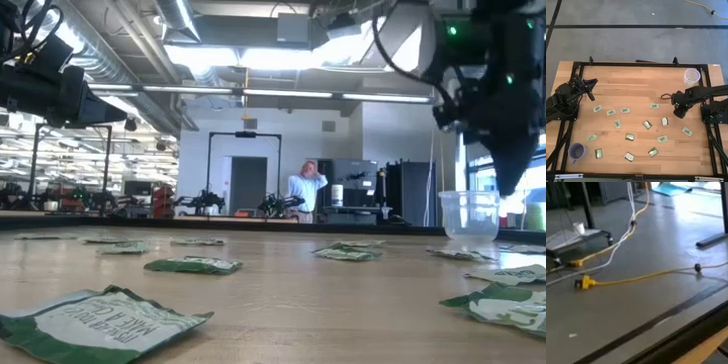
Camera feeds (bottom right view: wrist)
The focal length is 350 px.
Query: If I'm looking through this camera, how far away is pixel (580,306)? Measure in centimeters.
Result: approx. 237.1 cm
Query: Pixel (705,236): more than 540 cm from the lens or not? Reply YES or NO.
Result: NO
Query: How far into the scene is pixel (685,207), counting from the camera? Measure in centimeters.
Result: approx. 408.6 cm
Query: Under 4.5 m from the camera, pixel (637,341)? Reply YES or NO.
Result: YES
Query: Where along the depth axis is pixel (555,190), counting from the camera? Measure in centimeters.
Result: approx. 409.0 cm
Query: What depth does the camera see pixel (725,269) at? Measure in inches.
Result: approx. 97.1 in
